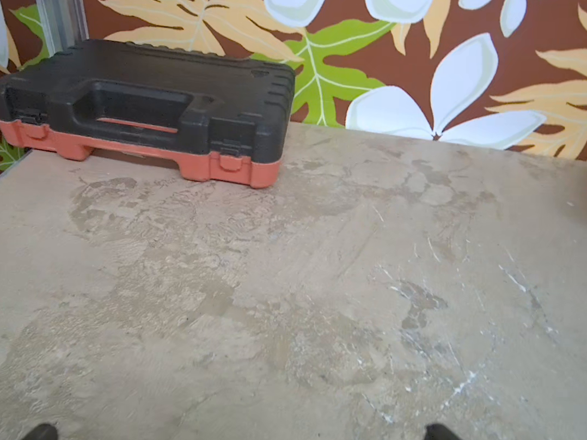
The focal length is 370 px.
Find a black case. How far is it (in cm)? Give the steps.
Location: (167, 99)
Opposite edges: (8, 74), (288, 116)
Apparent span = sqrt((288 - 8)^2 + (116 - 74)^2) = 283 px
Physical span ≈ 26.8 cm
Depth = focal length * physical span / apparent span = 370 * 26.8 / 283 = 35.0 cm
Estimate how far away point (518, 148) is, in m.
0.462
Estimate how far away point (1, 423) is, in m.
0.179
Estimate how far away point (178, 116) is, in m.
0.341
